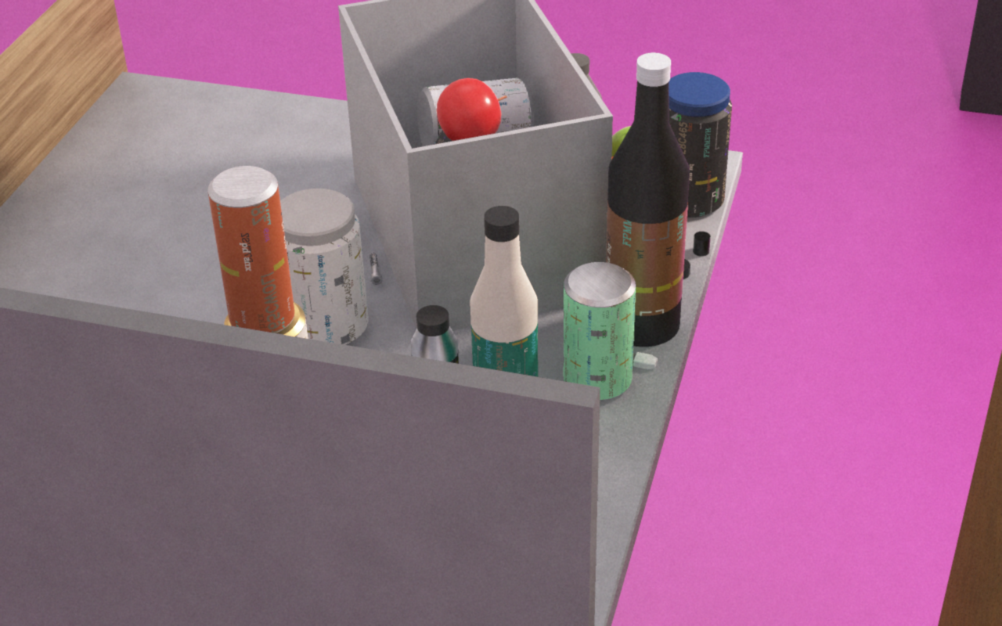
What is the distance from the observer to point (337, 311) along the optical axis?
1544 mm

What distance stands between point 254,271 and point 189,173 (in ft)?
2.109

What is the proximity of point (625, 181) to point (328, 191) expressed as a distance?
29.4cm

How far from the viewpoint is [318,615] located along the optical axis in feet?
3.951

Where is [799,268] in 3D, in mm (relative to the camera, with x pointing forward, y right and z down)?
(3141, 593, -88)

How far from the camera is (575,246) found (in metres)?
1.576

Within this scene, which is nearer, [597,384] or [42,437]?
[42,437]

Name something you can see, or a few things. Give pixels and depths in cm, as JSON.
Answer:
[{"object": "can", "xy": [252, 249], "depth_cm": 120.9}, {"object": "bolt", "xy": [375, 270], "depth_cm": 166.0}]

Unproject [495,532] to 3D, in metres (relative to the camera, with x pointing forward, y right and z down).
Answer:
(1.091, -0.004, 0.151)

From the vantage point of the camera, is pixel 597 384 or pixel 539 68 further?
pixel 539 68

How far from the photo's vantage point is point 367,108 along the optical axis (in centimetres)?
162.2

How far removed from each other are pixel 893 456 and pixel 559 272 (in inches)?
52.02

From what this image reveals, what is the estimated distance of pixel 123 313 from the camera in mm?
1079

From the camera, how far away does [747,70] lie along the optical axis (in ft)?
12.293

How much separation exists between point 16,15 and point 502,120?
274.3 centimetres

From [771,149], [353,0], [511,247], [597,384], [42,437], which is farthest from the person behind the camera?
[353,0]

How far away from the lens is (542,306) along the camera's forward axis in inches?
63.41

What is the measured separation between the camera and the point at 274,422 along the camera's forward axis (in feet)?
3.554
